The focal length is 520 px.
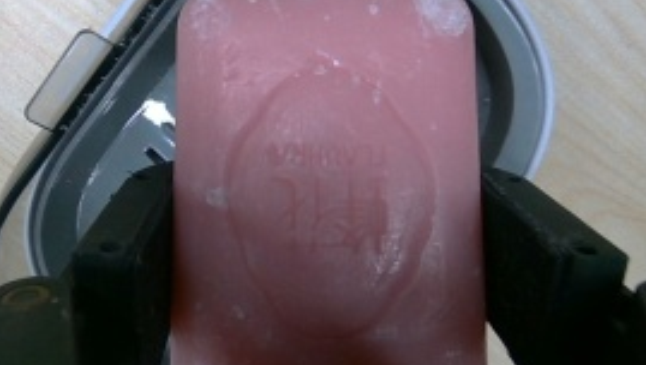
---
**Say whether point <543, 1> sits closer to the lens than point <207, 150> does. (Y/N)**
N.

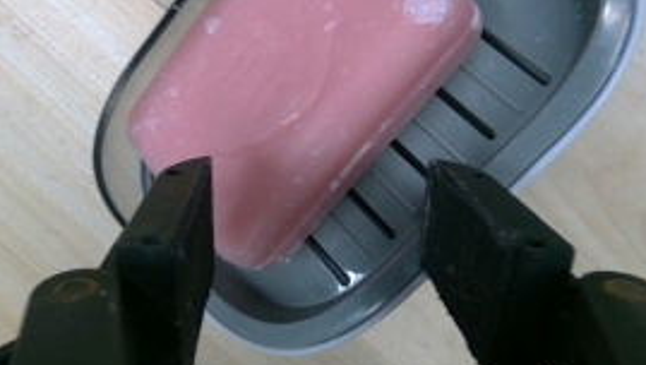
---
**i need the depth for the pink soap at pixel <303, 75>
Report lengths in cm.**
Roughly 12.7 centimeters.

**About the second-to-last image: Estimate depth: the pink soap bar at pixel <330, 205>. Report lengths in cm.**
Roughly 8.3 centimeters.

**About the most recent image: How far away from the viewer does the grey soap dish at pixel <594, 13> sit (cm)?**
Roughly 11.9 centimeters.

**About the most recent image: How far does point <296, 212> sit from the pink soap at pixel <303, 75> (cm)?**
Roughly 3.4 centimeters.

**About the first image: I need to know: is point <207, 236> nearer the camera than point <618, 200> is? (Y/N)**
Y.

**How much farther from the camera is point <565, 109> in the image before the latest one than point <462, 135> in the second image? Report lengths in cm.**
2.7 centimeters.

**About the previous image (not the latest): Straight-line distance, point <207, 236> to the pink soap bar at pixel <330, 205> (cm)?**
Roughly 2.0 centimeters.

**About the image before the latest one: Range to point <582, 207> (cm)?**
Roughly 17.3 centimeters.

